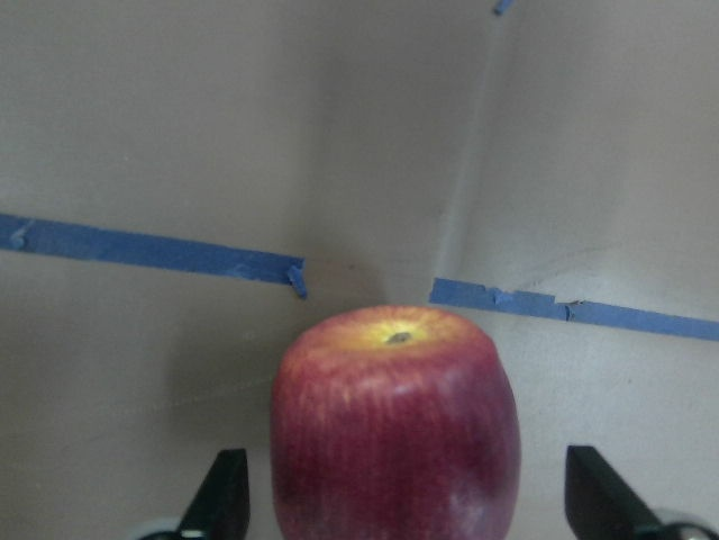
<question>What do the fingertips have to move, sideways, up/down and forward/back, to reach the apple at (396, 441) (mm)?</question>
<answer>Should be 4 millimetres to the left, 18 millimetres up and 27 millimetres back.</answer>
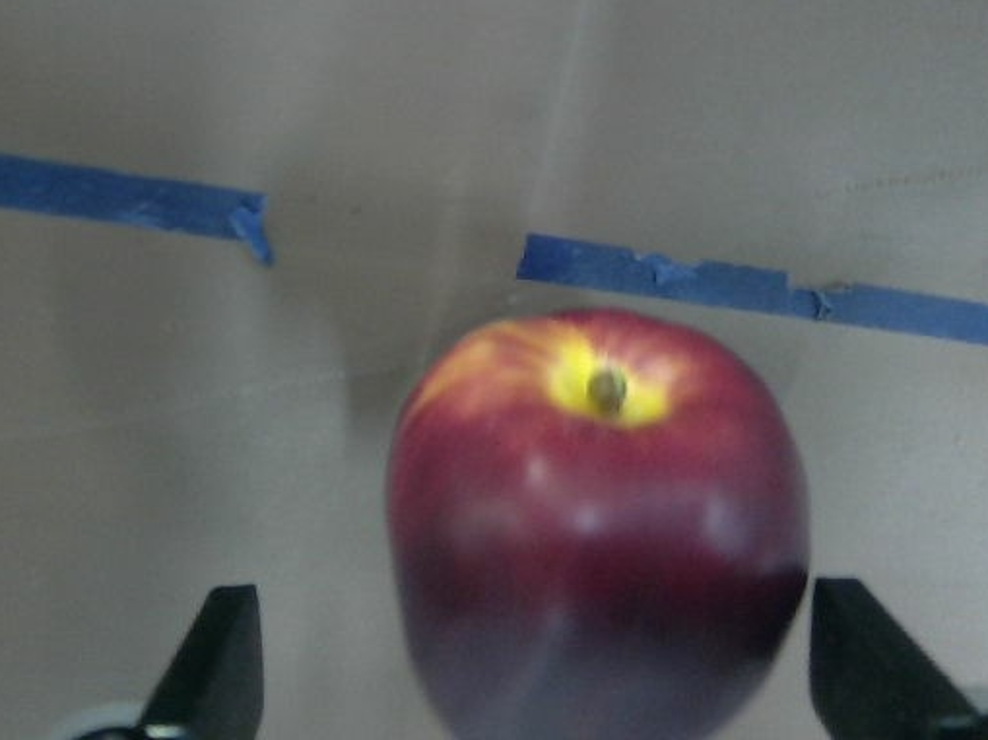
<question>What do the fingertips have to move, sideways, up/down and forward/back, to reach the apple at (598, 492) (mm)?</question>
<answer>Should be 8 millimetres to the right, 29 millimetres up and 25 millimetres back.</answer>
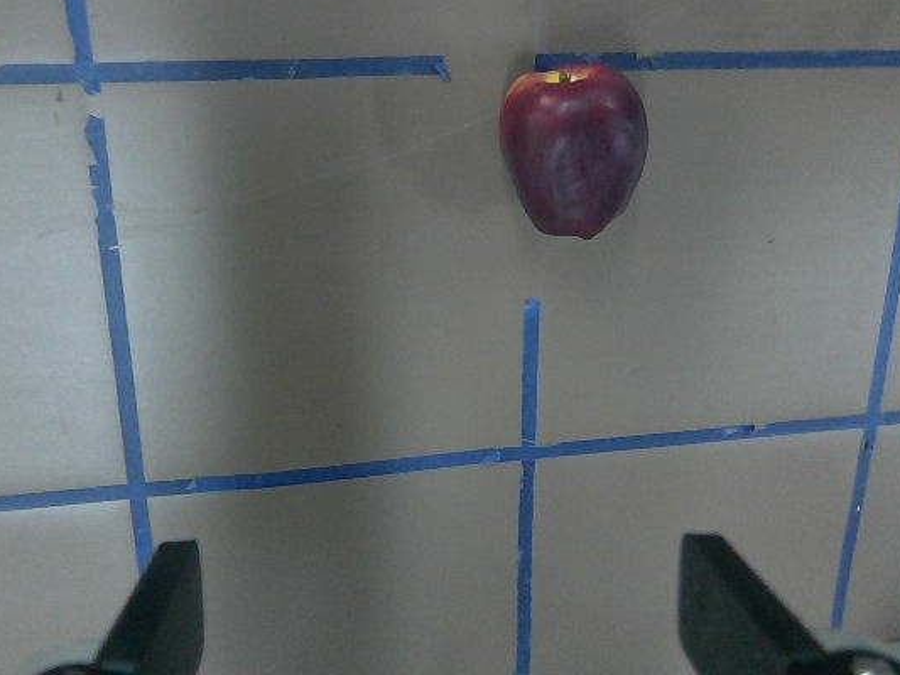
<question>What do the fingertips have to move, sideways, up/down and forward/back, to reach the apple at (574, 122) (mm)?</question>
<answer>Should be 83 millimetres to the right, 105 millimetres up and 232 millimetres forward.</answer>
